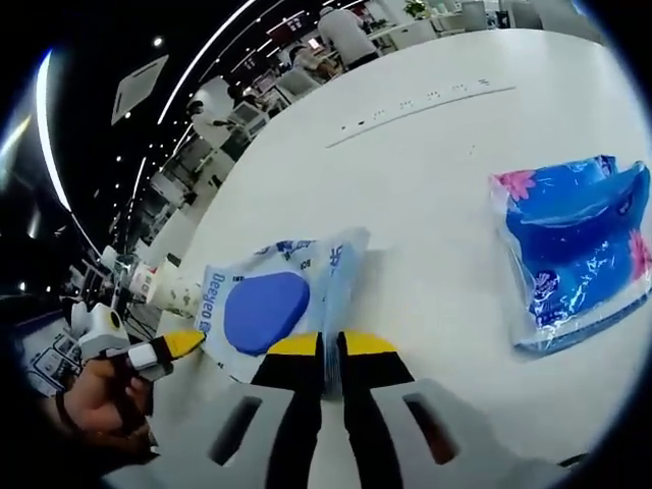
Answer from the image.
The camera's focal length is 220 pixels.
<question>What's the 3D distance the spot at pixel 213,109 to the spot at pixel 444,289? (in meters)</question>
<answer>5.749m.</answer>
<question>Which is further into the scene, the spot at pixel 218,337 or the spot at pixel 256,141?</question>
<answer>The spot at pixel 256,141.</answer>
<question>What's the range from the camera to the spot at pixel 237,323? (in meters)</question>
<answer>0.169m.</answer>
